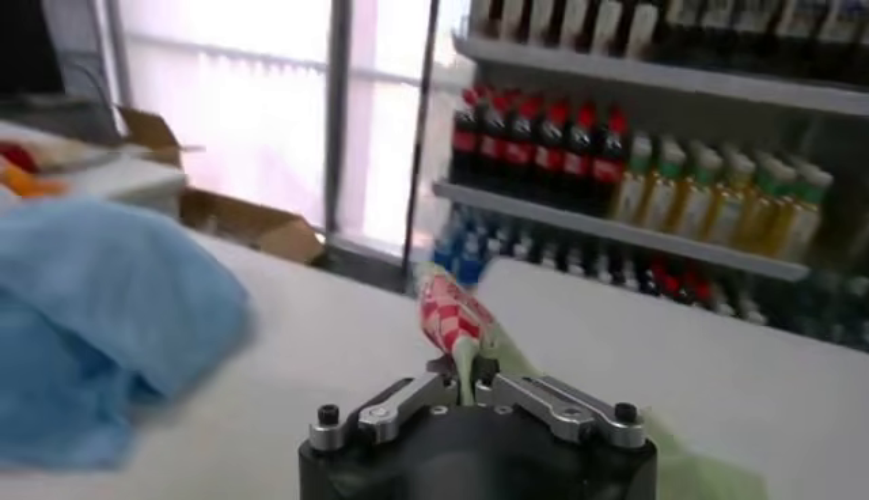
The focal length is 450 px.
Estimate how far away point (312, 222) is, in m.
2.134
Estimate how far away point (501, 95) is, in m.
1.180
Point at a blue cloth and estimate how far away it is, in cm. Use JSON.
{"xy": [94, 319], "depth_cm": 31.8}
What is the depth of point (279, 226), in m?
2.116
